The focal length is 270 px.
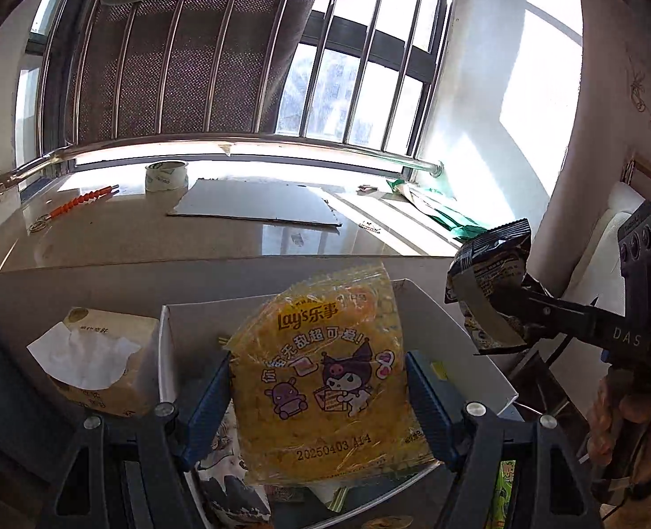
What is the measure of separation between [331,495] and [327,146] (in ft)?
2.444

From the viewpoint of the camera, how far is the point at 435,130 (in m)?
0.849

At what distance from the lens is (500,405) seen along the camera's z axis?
208mm

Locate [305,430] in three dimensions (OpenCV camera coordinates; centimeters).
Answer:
(-0.8, 6.5, 9.3)

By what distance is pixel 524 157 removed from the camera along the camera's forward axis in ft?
1.797

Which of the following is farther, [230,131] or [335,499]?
[230,131]

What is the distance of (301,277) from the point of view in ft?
1.147

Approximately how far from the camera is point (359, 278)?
0.410 feet

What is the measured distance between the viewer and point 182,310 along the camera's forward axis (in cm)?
21.9

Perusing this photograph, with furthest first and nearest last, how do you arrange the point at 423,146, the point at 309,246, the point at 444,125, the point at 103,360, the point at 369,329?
the point at 423,146, the point at 444,125, the point at 309,246, the point at 103,360, the point at 369,329

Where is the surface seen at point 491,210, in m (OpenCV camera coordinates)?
(0.477, -0.162, 0.677)

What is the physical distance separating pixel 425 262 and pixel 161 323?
383 mm

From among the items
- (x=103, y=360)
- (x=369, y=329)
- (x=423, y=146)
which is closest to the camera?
(x=369, y=329)

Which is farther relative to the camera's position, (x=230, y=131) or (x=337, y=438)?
(x=230, y=131)

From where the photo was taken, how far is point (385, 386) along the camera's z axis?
10.0 cm

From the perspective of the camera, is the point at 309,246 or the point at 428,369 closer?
the point at 428,369

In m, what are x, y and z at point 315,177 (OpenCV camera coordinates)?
(-0.028, -0.237, 0.715)

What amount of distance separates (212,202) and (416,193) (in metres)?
0.517

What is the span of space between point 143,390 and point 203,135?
1.963 feet

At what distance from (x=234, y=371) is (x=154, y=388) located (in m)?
0.205

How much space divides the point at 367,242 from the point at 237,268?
202 millimetres

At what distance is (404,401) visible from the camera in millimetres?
99

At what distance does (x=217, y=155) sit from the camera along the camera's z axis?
2.319 ft
